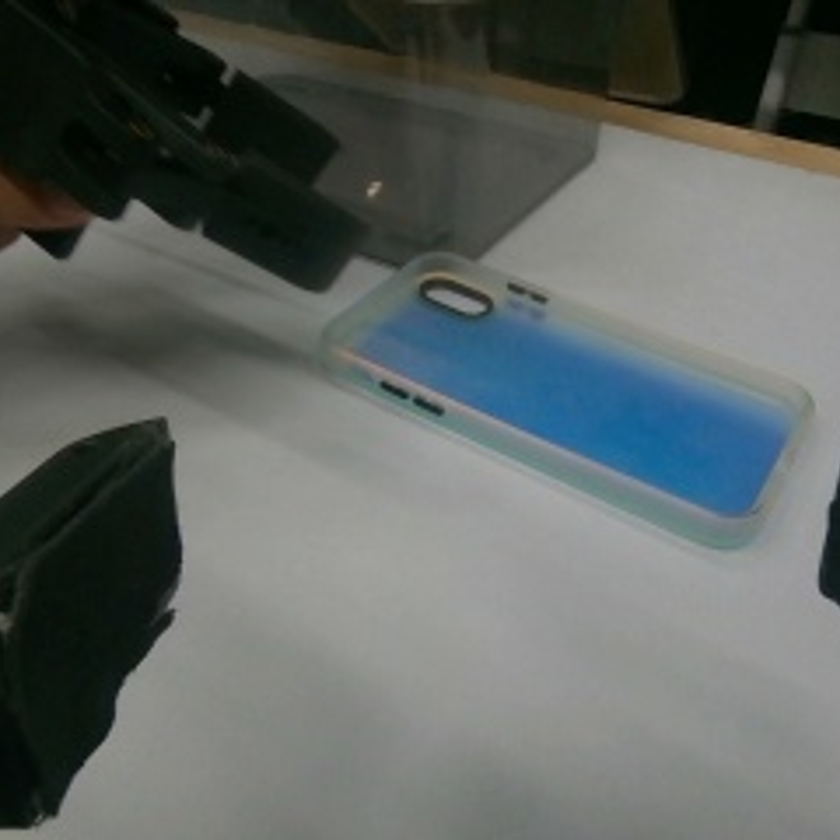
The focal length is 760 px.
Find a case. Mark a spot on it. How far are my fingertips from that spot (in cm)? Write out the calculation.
Where the fingertips would meet: pixel (482, 463), depth ≈ 11.2 cm
Case: pixel (663, 428), depth ≈ 23.2 cm
Forward = object depth - fingertip depth = 23.2 - 11.2 = 12.0 cm
Right of the fingertips ≈ 6.5 cm
Down from the fingertips ≈ -0.3 cm
Straight-line distance = sqrt(forward^2 + right^2 + down^2) = sqrt(12.0^2 + 6.5^2 + (-0.3)^2) = 13.7 cm
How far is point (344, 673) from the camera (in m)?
0.172
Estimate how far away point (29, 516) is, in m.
0.068
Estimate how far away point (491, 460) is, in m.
0.224
